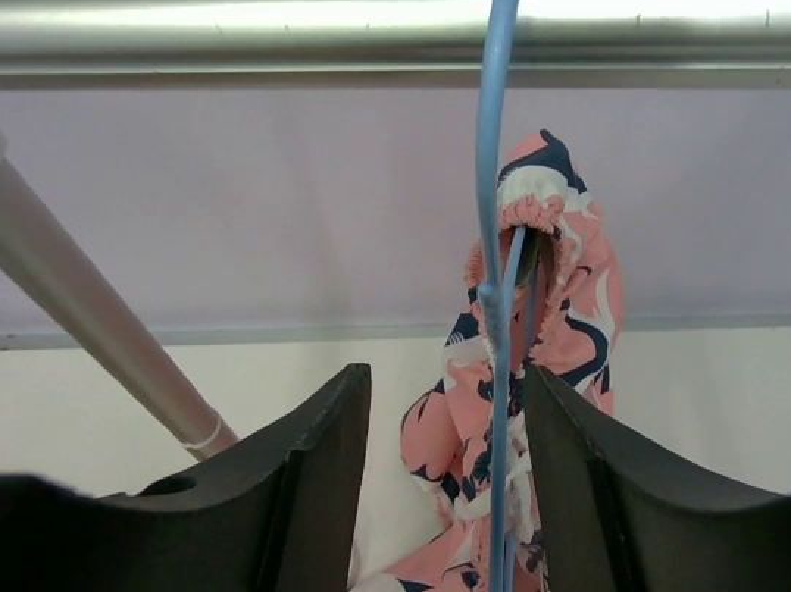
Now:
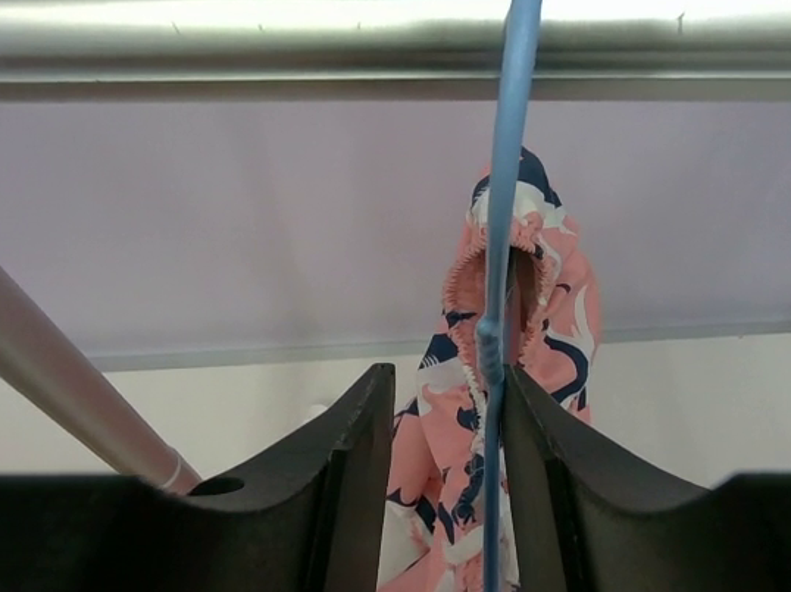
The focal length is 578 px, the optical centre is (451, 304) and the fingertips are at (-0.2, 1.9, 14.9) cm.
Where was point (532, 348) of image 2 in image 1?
[551, 326]
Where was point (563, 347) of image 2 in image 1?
[584, 327]
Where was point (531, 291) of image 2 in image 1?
[552, 272]
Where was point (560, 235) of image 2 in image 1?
[583, 219]
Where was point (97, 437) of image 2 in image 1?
[154, 399]
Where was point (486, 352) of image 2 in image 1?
[490, 314]
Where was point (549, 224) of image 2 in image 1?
[570, 207]
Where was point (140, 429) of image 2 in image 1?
[191, 390]
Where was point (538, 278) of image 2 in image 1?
[557, 258]
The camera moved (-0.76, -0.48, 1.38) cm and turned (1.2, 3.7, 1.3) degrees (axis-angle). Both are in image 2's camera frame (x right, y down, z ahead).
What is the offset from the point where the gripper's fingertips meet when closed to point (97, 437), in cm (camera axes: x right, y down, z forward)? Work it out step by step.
In image 1: (154, 399)
Lens distortion: too large to triangulate
Estimated depth ≈ 19.9 cm
Right of the camera = (x - centre x) * depth / focal length = (97 - 451) * 19.9 / 578 = -12.2 cm
Down from the camera = (y - centre y) * depth / focal length = (437 - 304) * 19.9 / 578 = 4.6 cm
Offset = (right, down, depth) - fingertips = (-12.2, 4.6, 19.9) - (-0.2, 1.9, 14.9) = (-12.0, 2.7, 5.0) cm
Between the fingers? no
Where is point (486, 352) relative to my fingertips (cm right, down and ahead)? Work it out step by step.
In image 1: (490, 314)
Lens distortion: small
Without the rotation = (490, 314) rotated by (-1.2, -3.7, -1.3) degrees = (453, 326)
Parallax in x = 453 - 486 = -33 px
Pixels from centre = 453 - 451 = 2 px
Depth = (focal length * move right - pixels from centre * move ahead) / parallax = (578 * (-0.76) - 2 * 1.38) / (-33) = (-439.28 - 2.76) / (-33) = -442.04 / (-33) = 13.4 cm
Right of the camera = (x - centre x) * depth / focal length = (486 - 451) * 13.4 / 578 = 0.8 cm
Down from the camera = (y - centre y) * depth / focal length = (352 - 304) * 13.4 / 578 = 1.1 cm
Offset = (right, down, depth) - fingertips = (0.8, 1.1, 13.4) - (-0.2, 1.9, 14.9) = (1.0, -0.8, -1.5) cm
Between the fingers? maybe
